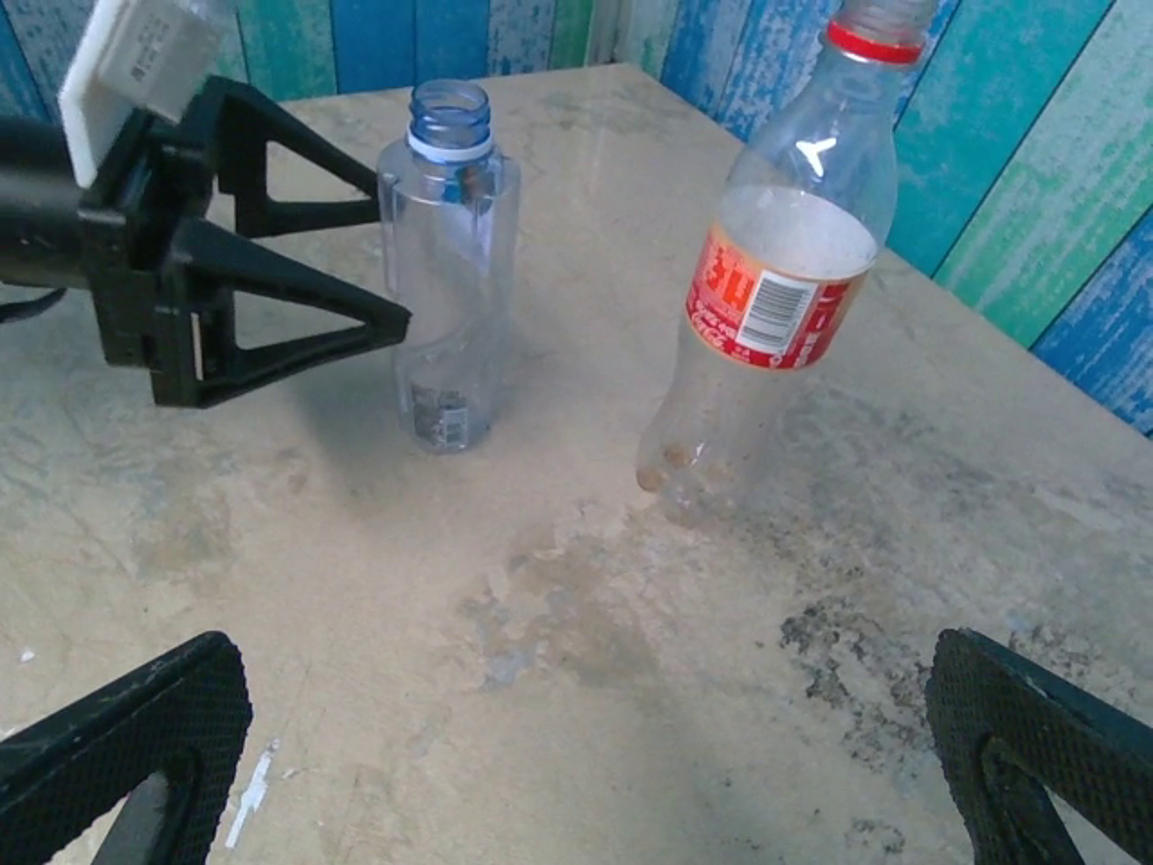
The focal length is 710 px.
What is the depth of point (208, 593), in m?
0.306
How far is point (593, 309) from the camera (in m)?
0.476
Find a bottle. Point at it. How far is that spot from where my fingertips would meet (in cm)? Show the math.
Where the fingertips would meet: pixel (587, 669), depth ~ 9.6 cm
Bottle: pixel (451, 188), depth ~ 26.5 cm
Forward = object depth - fingertip depth = 26.5 - 9.6 = 16.9 cm
Right of the fingertips ~ -4.9 cm
Down from the fingertips ~ -12.3 cm
Straight-line distance = sqrt(forward**2 + right**2 + down**2) = sqrt(16.9**2 + (-4.9)**2 + (-12.3)**2) = 21.5 cm
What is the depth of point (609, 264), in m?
0.512
